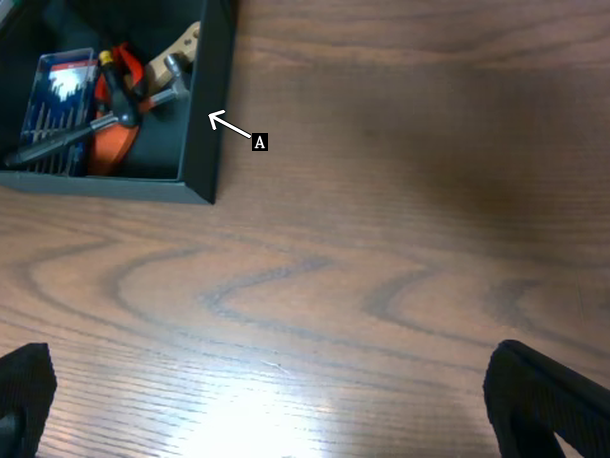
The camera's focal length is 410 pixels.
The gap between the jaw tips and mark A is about 28.6 cm.
